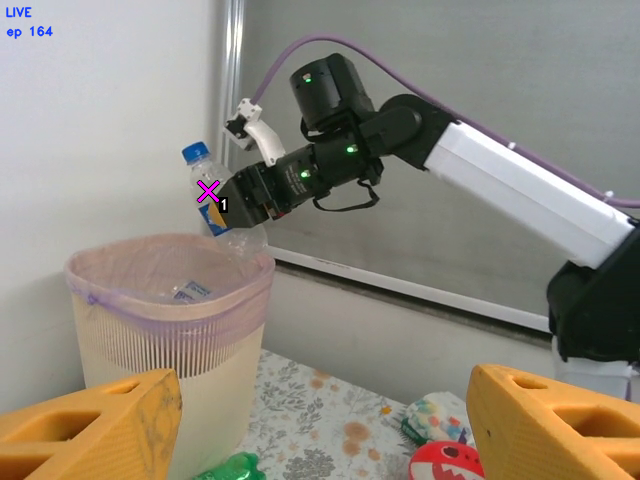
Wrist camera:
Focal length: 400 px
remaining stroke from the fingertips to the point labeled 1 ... 38.8 centimeters
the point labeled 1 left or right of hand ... left
